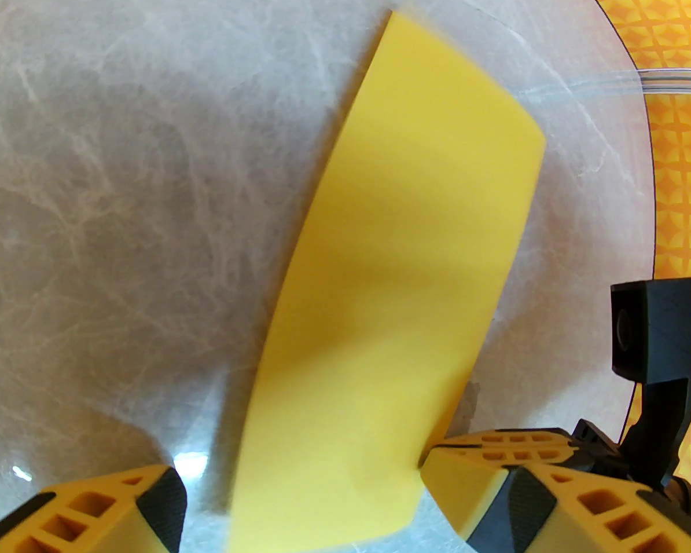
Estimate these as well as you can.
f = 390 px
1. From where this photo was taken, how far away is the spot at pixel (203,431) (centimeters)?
9.9
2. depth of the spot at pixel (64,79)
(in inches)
2.6
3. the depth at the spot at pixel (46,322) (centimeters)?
7.3
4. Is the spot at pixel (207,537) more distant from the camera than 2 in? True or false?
True.
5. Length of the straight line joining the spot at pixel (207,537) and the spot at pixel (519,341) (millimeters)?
173
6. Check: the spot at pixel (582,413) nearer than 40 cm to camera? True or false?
True.
